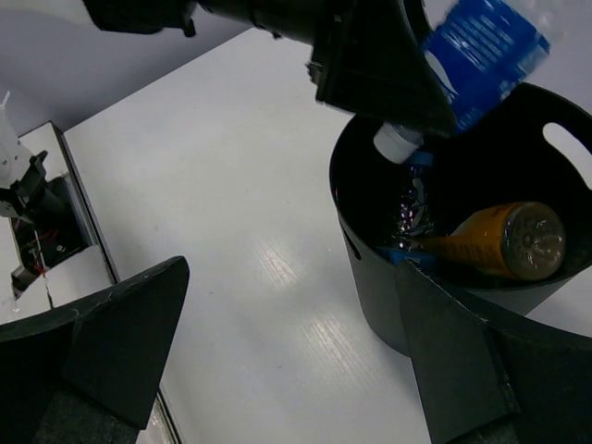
### In terms of distance from the camera, does the spot at pixel (x=536, y=79) exceed the spot at pixel (x=426, y=339)?
yes

### Guess how far the spot at pixel (x=82, y=71) is from the lens.
about 0.779 m

### Who is nearer to the camera, the spot at pixel (x=509, y=315) or the spot at pixel (x=532, y=31)?
the spot at pixel (x=509, y=315)

### Next, the distance between the spot at pixel (x=532, y=31) and the spot at pixel (x=327, y=297).
about 0.365 m

### The spot at pixel (x=327, y=297) and the spot at pixel (x=413, y=296): which one is nearer to the camera?
the spot at pixel (x=413, y=296)

